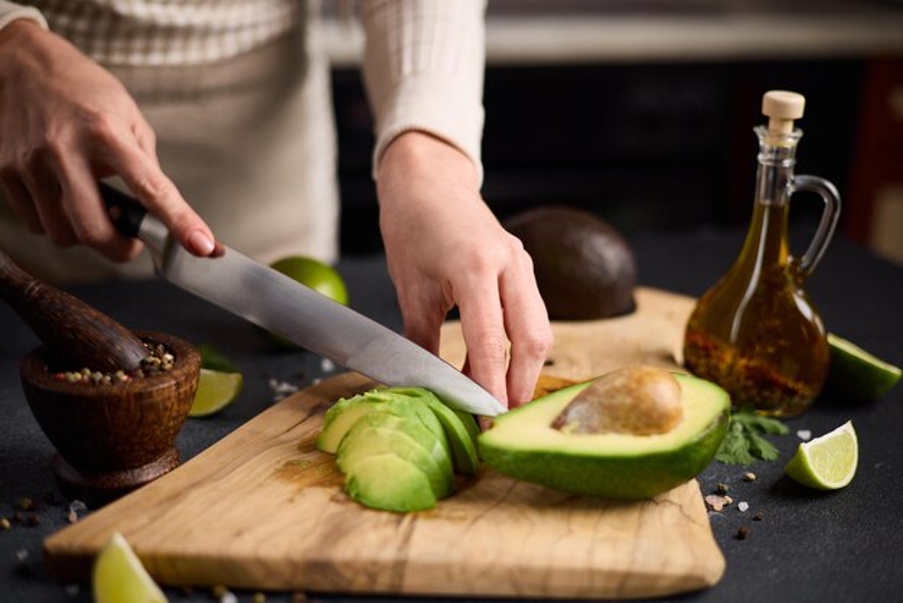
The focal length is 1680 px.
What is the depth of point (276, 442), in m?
0.86
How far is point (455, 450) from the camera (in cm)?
82.3
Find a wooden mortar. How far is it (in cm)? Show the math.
Location: (111, 420)
Endpoints: (48, 437), (194, 397)
Span in the image = √((194 - 48)² + (437 - 397)²) = 151 px
True span ≈ 7.2 cm
Distance = focal length × true span / span in the image = 1680 × 7.2 / 151 = 80.1 cm
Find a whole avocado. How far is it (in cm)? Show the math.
Location: (577, 263)
Endpoints: (527, 211), (628, 312)
Span in the image = √((628 - 527)² + (312 - 211)²) = 143 px
True span ≈ 8.9 cm
Distance = focal length × true span / span in the image = 1680 × 8.9 / 143 = 104.6 cm
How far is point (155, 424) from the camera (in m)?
0.80
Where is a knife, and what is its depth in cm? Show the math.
Location: (296, 312)
Endpoints: (100, 188), (498, 413)
Span in the image = √((498 - 100)² + (413 - 188)²) = 457 px
True span ≈ 24.5 cm
Distance = focal length × true span / span in the image = 1680 × 24.5 / 457 = 90.1 cm
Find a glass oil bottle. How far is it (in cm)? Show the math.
Location: (768, 287)
Endpoints: (756, 408), (791, 94)
Span in the image = √((791 - 756)² + (408 - 94)²) = 316 px
True span ≈ 17.3 cm
Distance = focal length × true span / span in the image = 1680 × 17.3 / 316 = 92.0 cm
